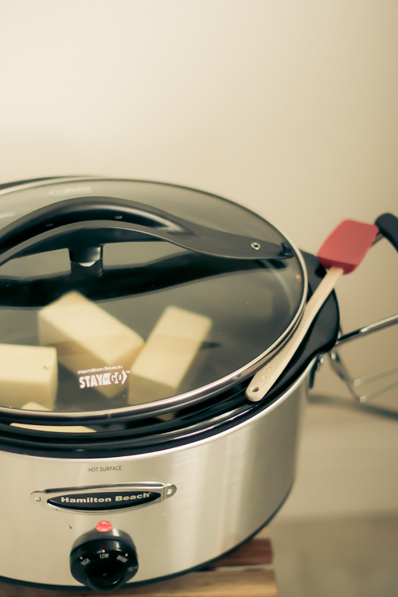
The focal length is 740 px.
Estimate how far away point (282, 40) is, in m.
0.916
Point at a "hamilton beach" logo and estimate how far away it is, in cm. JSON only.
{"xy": [104, 500], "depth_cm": 61.1}
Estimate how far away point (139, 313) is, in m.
0.671
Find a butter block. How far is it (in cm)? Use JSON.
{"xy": [87, 337], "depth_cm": 64.2}
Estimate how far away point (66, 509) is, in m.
0.618
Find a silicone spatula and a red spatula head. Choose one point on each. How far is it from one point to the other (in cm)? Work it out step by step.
Silicone spatula: at (337, 266), depth ≈ 75.1 cm
Red spatula head: at (347, 245), depth ≈ 76.6 cm
Gap in the image plane ≈ 2.6 cm
Depth gap = 76.6 - 75.1 = 1.5 cm
Straight-line distance = √(gap in the image plane² + depth gap²) = √(2.6² + 1.5²) = 3.0 cm
